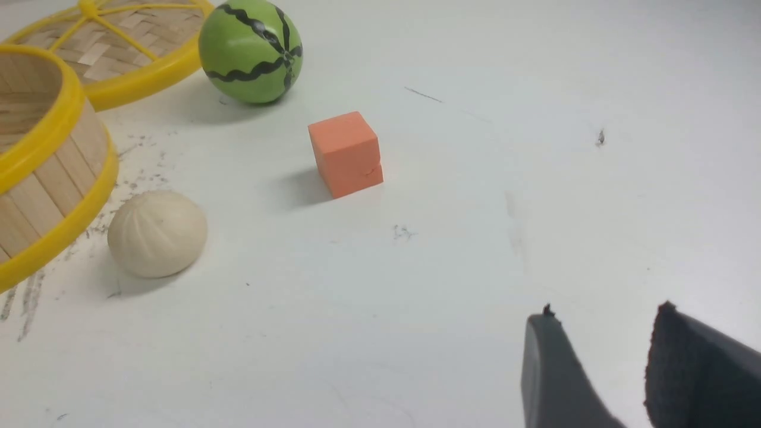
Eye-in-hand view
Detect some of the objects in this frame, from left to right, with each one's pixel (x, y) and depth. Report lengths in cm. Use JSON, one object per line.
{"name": "yellow bamboo steamer basket", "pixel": [59, 165], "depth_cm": 32.0}
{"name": "yellow woven steamer lid", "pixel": [122, 52], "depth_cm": 46.9}
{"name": "green striped watermelon ball", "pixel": [251, 50], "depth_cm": 37.9}
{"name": "orange block", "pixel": [346, 149], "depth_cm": 31.8}

